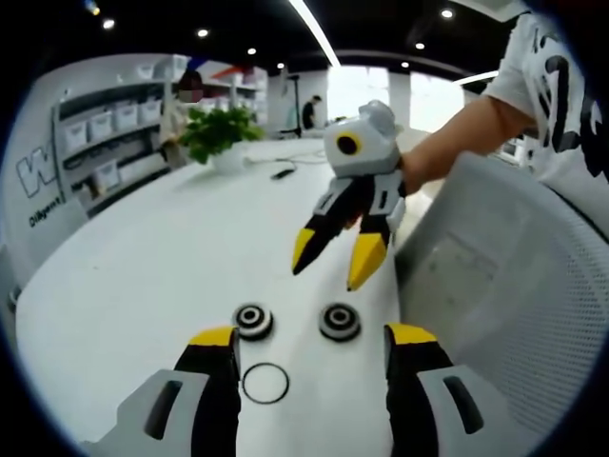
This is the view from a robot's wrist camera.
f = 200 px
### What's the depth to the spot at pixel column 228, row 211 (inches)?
about 17.6 inches

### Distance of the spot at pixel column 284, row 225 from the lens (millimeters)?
about 380 millimeters

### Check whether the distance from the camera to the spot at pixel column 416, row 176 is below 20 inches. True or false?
true

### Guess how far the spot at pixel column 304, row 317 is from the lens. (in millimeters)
about 209 millimeters

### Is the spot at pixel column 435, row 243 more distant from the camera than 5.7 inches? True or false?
true

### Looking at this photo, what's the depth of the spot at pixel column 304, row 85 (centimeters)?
about 402.8 centimeters

